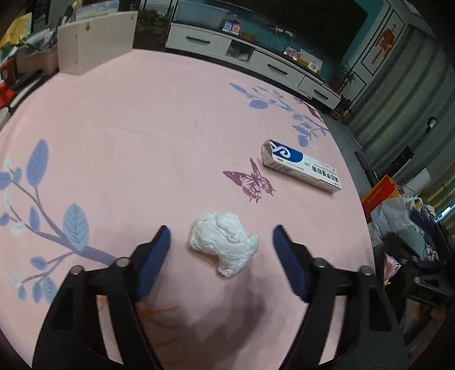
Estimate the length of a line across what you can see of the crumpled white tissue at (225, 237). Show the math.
Actual size ≈ 3.5 cm
Opposite edges: (211, 254), (240, 221)
Size in the image = √((240 − 211)² + (254 − 221)²) = 44 px
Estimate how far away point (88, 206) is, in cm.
12.5
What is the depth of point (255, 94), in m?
0.34
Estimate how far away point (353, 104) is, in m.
1.87
